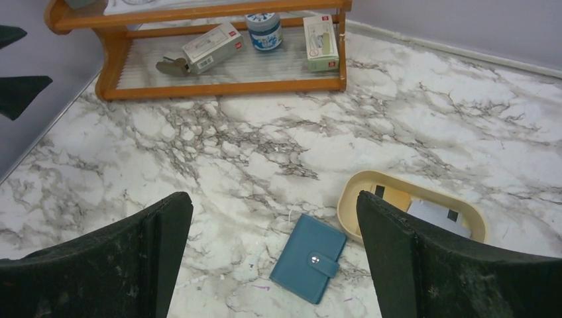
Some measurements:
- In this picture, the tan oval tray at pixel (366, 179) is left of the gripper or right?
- To reach the tan oval tray at pixel (366, 179), the hand has to go right.
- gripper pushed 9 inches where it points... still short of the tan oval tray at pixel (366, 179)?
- no
